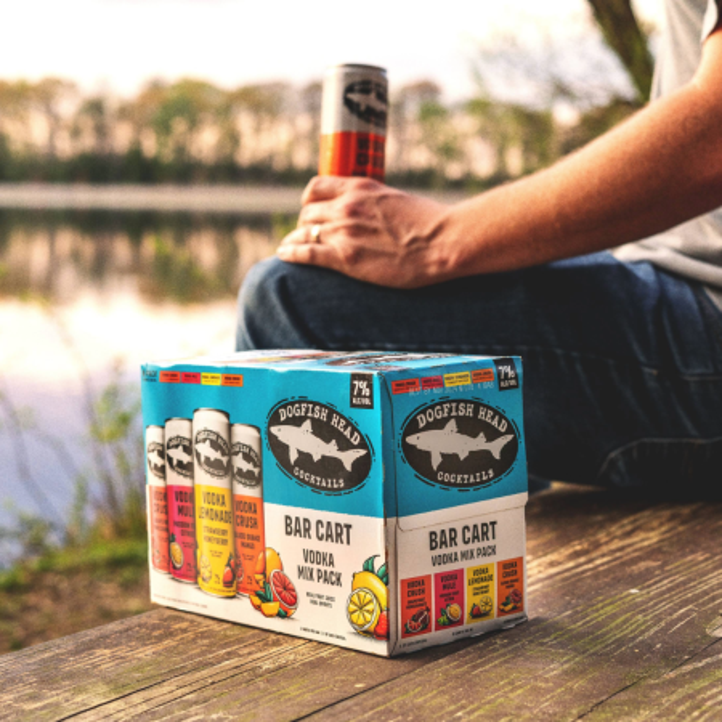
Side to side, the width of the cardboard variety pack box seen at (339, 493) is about 27.0cm.
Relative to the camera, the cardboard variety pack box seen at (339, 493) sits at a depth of 90.0cm.
